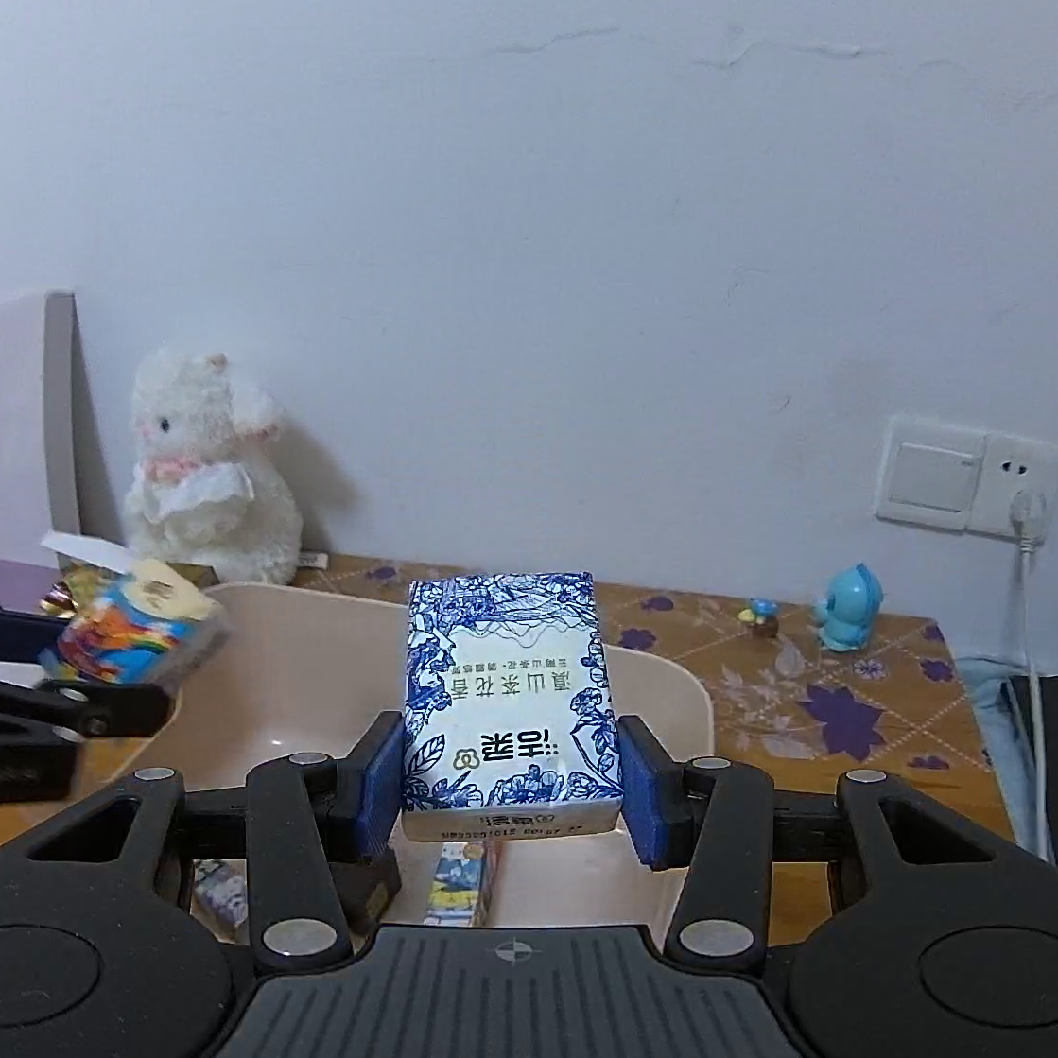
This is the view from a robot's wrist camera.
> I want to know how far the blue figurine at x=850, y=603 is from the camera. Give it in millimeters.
Estimated at 499 mm.
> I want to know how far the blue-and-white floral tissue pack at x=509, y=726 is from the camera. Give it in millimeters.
Estimated at 134 mm.
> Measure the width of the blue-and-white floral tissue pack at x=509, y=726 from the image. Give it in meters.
My estimate is 0.040 m.
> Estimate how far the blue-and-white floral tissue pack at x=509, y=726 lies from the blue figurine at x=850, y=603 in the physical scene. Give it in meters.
approx 0.446 m
